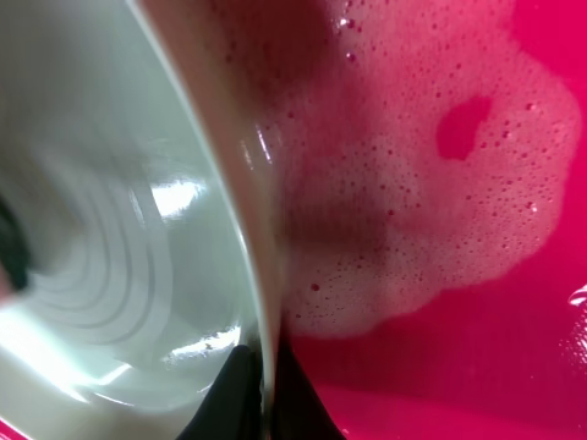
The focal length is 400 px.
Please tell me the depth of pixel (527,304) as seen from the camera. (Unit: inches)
2.6 in
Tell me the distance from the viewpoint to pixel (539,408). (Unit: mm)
74 mm
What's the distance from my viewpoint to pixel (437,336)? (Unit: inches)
2.9 in
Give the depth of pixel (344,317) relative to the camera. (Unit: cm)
7.9 cm
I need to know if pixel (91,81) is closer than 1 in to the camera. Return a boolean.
False
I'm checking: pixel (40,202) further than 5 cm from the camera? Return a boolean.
True
